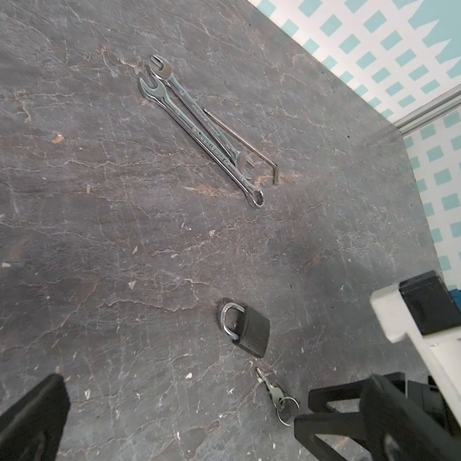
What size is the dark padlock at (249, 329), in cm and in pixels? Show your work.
Physical size: about 4.9 cm
Edge pixels: (220, 312), (267, 341)
Apparent size = sqrt((267 - 220)^2 + (341 - 312)^2) = 55 px
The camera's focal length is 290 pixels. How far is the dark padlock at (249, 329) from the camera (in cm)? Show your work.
Depth = focal length * physical size / apparent size = 290 * 4.9 / 55 = 25.8 cm
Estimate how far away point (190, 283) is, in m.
0.243
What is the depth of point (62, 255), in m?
0.193
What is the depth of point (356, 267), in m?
0.407
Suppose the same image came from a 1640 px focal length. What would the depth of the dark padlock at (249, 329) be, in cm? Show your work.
Depth = focal length * physical size / apparent size = 1640 * 4.9 / 55 = 146.1 cm
